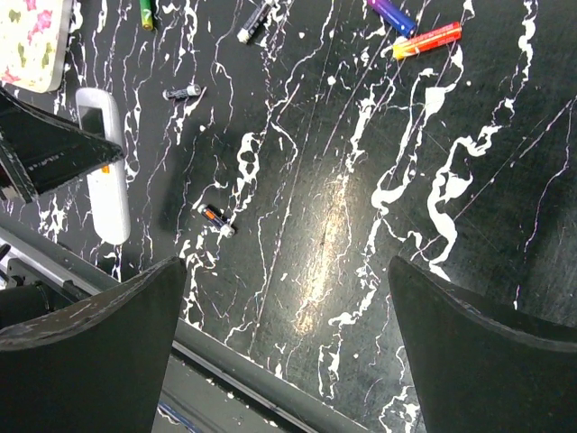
- Which direction and how far sideways to align the fingertips with the purple battery at (406, 26)? Use millimeters.
- 81 millimeters to the right
- The red-orange battery at (445, 35) on the left side of the tool?
- nope
- What advance is still needed to bring the fingertips level with the red-orange battery at (445, 35)? Use millimeters.
- about 160 millimeters
- Advance the TCP 82 millimeters along its approach direction: would it remain short of the purple battery at (406, 26)?
- yep
